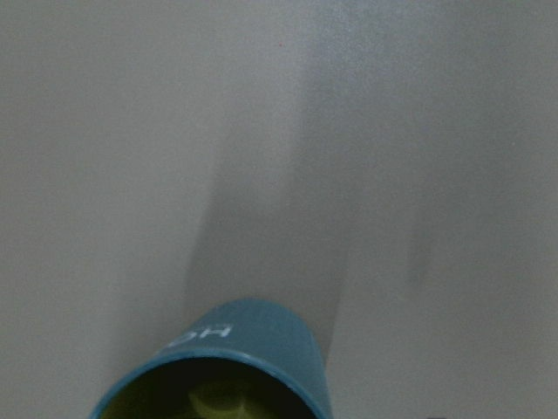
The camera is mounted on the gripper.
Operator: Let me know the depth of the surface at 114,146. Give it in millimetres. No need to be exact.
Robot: 227 mm
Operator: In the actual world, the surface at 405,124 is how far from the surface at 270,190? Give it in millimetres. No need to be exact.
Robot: 80 mm
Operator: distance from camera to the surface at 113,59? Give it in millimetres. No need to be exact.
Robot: 229 mm
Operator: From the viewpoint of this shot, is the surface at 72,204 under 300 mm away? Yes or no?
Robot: yes
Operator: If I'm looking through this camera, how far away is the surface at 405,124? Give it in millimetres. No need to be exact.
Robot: 215 mm
